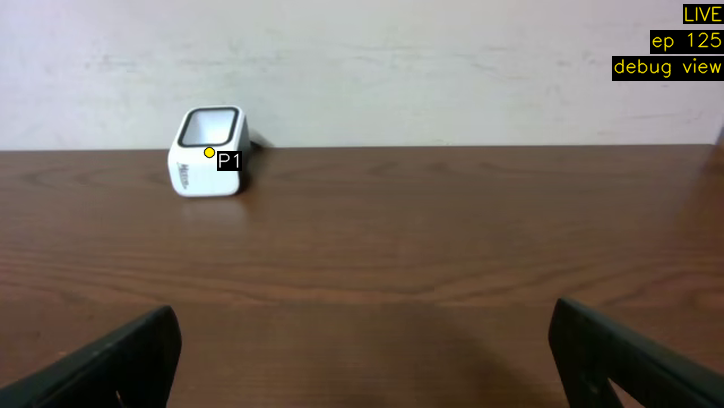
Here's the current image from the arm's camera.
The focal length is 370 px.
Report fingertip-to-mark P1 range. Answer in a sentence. It's 417 mm.
